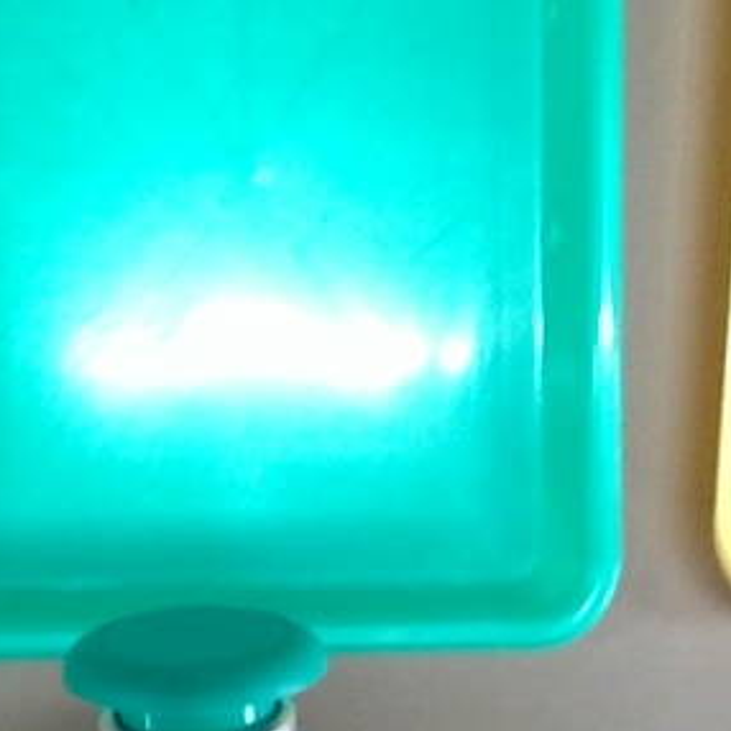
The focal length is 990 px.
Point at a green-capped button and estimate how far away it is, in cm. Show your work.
Position in the image: (192, 678)
Opposite edges: (68, 686), (325, 668)
Size in pixels = √((325 − 68)² + (686 − 668)²) = 258 px
Physical size ≈ 3.8 cm
Depth = focal length × physical size ÷ size in pixels = 990 × 3.8 ÷ 258 = 14.6 cm
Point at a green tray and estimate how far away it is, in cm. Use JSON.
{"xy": [244, 141], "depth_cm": 34.6}
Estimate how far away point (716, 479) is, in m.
0.362
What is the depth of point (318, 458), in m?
0.352
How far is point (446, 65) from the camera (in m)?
0.350
